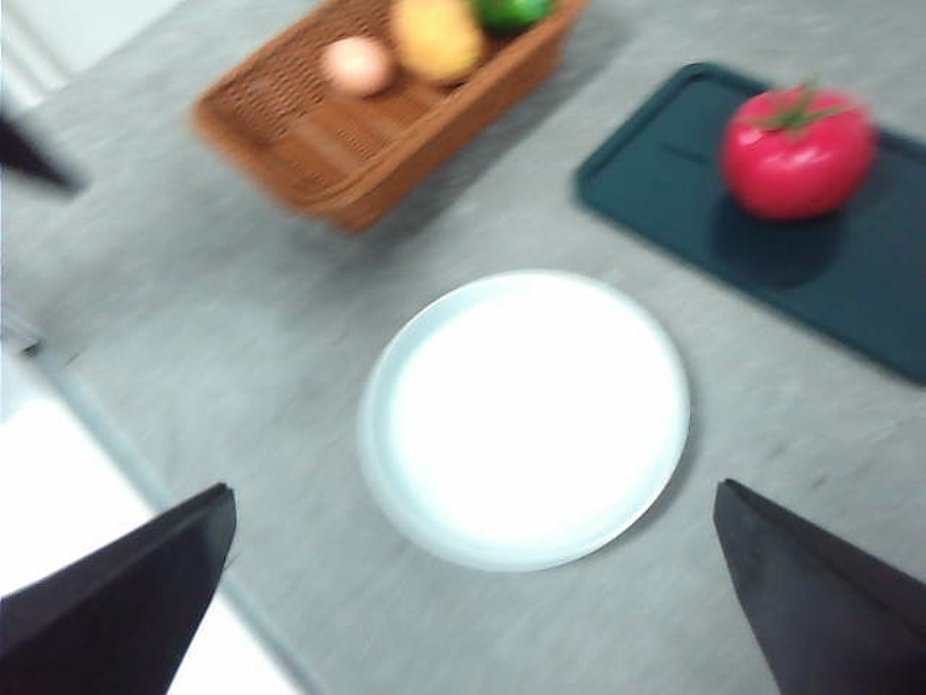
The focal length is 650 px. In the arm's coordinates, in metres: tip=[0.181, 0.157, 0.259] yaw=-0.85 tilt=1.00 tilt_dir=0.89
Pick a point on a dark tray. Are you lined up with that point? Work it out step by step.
Dark tray: pixel (844, 271)
Spot straight below the gripper: (592, 683)
Offset right in the picture ≈ 0.170 m
Offset up in the picture ≈ 0.216 m
Picture right, in the arm's axes = (cos(yaw), sin(yaw)) = (cos(-0.85), sin(-0.85)) = (0.660, -0.751)
Picture up, in the arm's axes = (-sin(yaw), cos(yaw)) = (0.751, 0.660)
Move = offset right · picture right + offset up · picture up = 0.170 · (0.660, -0.751) + 0.216 · (0.751, 0.660) = (0.274, 0.015) m
New position = tip + move = (0.181, 0.157) + (0.274, 0.015) = (0.455, 0.172) m
Distance to move = √(0.274² + 0.015²) = 0.274 m
Lined up (within 0.02 m)? 0.274 ≥ 0.02, so no
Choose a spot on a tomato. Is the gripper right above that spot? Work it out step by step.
Tomato: pixel (802, 144)
Spot straight below the gripper: (592, 683)
Offset right in the picture ≈ 0.147 m
Offset up in the picture ≈ 0.260 m
Picture right, in the arm's axes = (cos(yaw), sin(yaw)) = (cos(-0.85), sin(-0.85)) = (0.660, -0.751)
Picture up, in the arm's axes = (-sin(yaw), cos(yaw)) = (0.751, 0.660)
Move = offset right · picture right + offset up · picture up = 0.147 · (0.660, -0.751) + 0.260 · (0.751, 0.660) = (0.292, 0.061) m
New position = tip + move = (0.181, 0.157) + (0.292, 0.061) = (0.473, 0.218) m
Distance to move = √(0.292² + 0.061²) = 0.298 m
Lined up (within 0.02 m)? 0.298 ≥ 0.02, so no
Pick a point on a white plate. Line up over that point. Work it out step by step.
White plate: pixel (525, 404)
Spot straight below the gripper: (592, 683)
Offset right in the picture ≈ -0.025 m
Offset up in the picture ≈ 0.147 m
Picture right, in the arm's axes = (cos(yaw), sin(yaw)) = (cos(-0.85), sin(-0.85)) = (0.660, -0.751)
Picture up, in the arm's axes = (-sin(yaw), cos(yaw)) = (0.751, 0.660)
Move = offset right · picture right + offset up · picture up = -0.025 · (0.660, -0.751) + 0.147 · (0.751, 0.660) = (0.094, 0.116) m
New position = tip + move = (0.181, 0.157) + (0.094, 0.116) = (0.275, 0.273) m
Distance to move = √(0.094² + 0.116²) = 0.149 m
Already lined up (within 0.02 m)? 0.149 ≥ 0.02, so no
